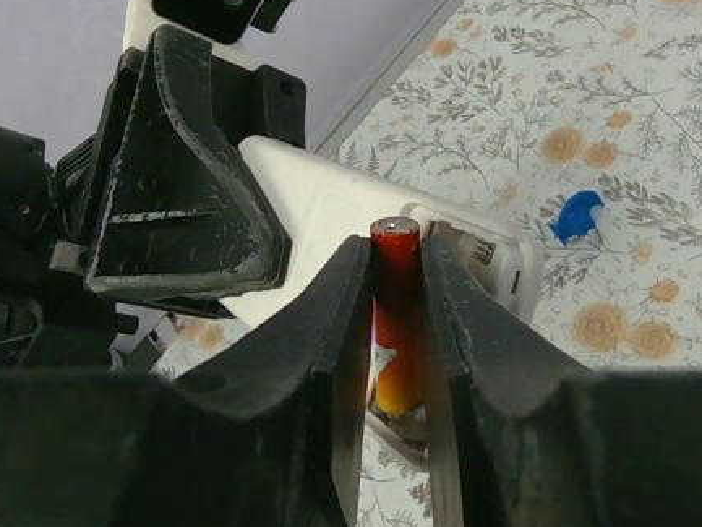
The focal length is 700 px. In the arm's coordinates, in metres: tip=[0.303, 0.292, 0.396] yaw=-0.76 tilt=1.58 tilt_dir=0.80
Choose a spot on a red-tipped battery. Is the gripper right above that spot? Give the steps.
Red-tipped battery: pixel (394, 231)
Going straight down, the gripper lands: below the picture
Offset right in the picture ≈ 0.005 m
Offset up in the picture ≈ -0.002 m
Picture right, in the arm's axes = (cos(yaw), sin(yaw)) = (cos(-0.76), sin(-0.76)) = (0.725, -0.689)
Picture up, in the arm's axes = (-sin(yaw), cos(yaw)) = (0.689, 0.725)
Move = offset right × picture right + offset up × picture up = 0.005 × (0.725, -0.689) + (-0.002) × (0.689, 0.725) = (0.002, -0.005) m
Goal = tip + move = (0.303, 0.292) + (0.002, -0.005) = (0.305, 0.287) m
Length of the move = √(0.002² + (-0.005)²) = 0.005 m
Lined up (within 0.02 m)? 0.005 < 0.02, so yes
